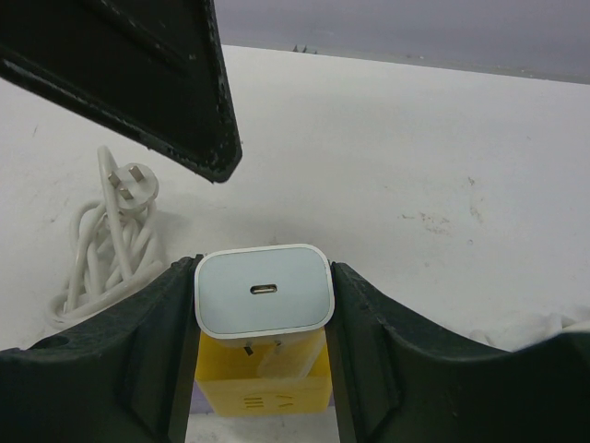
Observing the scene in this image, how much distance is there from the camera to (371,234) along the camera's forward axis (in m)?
0.306

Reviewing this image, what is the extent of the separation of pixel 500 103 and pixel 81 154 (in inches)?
15.91

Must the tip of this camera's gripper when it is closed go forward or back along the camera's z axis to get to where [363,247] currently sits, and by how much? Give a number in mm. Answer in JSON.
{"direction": "forward", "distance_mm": 151}

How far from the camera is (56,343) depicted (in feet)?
0.229

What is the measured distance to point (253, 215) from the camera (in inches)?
12.64

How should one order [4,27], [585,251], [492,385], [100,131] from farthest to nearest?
[100,131], [585,251], [4,27], [492,385]

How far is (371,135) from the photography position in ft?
1.221

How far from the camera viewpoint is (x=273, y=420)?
0.759 feet

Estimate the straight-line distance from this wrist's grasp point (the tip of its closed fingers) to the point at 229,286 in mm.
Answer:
29

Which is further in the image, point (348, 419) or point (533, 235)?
point (533, 235)

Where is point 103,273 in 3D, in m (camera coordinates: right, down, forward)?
(-0.129, 0.035, 0.263)

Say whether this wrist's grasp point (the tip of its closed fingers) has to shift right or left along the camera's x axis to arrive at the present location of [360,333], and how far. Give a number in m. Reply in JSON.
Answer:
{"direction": "right", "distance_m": 0.029}

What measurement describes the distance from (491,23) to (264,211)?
315mm

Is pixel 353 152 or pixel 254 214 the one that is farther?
pixel 353 152

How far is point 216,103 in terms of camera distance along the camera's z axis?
117 millimetres

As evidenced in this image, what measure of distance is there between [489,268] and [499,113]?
0.174 meters

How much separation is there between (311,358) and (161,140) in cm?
11.4

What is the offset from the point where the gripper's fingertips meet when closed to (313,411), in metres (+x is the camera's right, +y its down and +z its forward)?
(0.022, 0.087, 0.072)

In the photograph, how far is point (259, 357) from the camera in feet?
0.580

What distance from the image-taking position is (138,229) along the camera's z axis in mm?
287

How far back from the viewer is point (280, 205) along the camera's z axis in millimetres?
326

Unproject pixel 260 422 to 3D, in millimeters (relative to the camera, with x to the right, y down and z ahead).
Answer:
(-20, 116, 231)

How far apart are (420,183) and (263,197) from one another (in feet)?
0.427

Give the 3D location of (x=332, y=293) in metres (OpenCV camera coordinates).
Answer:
(0.011, 0.022, 0.123)

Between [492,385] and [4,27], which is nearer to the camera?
[492,385]

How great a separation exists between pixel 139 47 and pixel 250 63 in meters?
0.379

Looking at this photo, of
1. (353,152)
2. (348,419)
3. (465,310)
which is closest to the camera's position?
(348,419)
